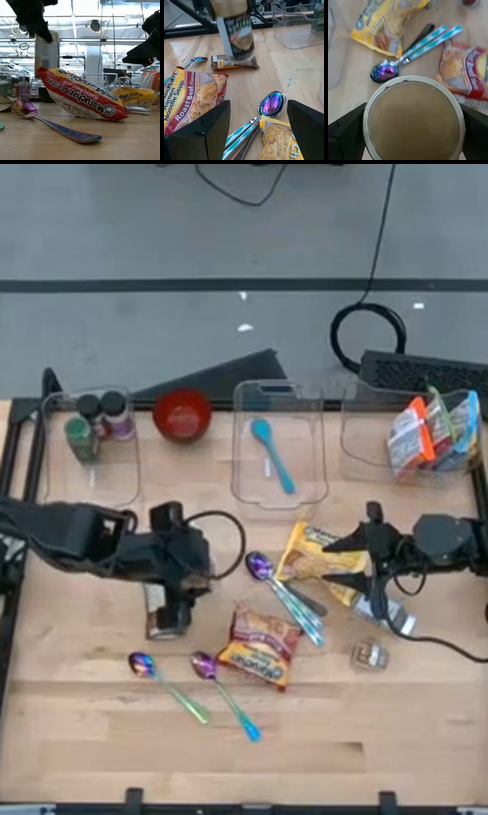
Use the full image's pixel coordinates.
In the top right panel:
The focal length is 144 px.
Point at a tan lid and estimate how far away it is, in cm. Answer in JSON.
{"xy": [413, 116], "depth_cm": 8.5}
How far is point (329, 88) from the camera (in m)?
0.28
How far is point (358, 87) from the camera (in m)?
0.28
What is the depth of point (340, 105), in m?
0.27
